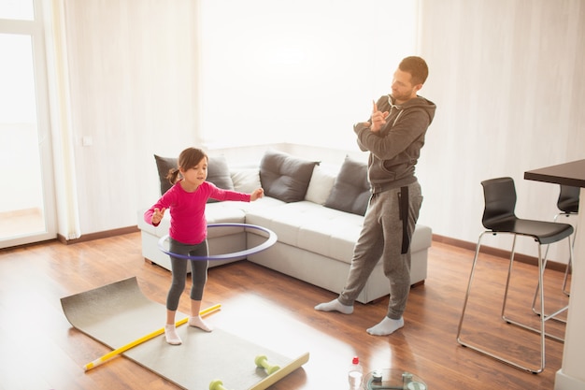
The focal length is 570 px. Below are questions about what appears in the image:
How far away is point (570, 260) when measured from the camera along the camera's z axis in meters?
4.26

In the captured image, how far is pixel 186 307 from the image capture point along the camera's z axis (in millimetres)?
4129

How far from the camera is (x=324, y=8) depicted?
6496mm

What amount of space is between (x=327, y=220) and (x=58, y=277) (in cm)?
227

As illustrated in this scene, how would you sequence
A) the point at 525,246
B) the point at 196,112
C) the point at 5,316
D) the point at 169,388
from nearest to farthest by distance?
the point at 169,388
the point at 5,316
the point at 525,246
the point at 196,112

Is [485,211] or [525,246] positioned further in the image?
[525,246]

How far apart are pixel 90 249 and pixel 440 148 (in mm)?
3566

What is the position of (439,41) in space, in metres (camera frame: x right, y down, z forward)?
(1.43, -1.48, 5.54)

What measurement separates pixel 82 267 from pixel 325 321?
2335mm

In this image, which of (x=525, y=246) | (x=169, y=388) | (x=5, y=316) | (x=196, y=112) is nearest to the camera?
(x=169, y=388)

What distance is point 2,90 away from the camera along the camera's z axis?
17.5ft

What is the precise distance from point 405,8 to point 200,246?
3517 millimetres

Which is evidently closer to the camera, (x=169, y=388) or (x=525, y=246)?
(x=169, y=388)

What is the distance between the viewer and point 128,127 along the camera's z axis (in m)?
5.95

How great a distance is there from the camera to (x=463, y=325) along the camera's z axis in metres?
3.90

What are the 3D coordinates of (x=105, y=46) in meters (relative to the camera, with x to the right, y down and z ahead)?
(-1.85, -1.47, 5.65)

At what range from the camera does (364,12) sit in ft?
19.7

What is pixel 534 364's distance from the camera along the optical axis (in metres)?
3.34

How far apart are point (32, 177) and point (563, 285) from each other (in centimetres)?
491

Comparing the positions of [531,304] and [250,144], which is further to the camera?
[250,144]

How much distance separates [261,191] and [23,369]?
168 centimetres

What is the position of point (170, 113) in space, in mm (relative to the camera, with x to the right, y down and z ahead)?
(-1329, -886, 6234)

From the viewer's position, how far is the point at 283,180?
5.62m
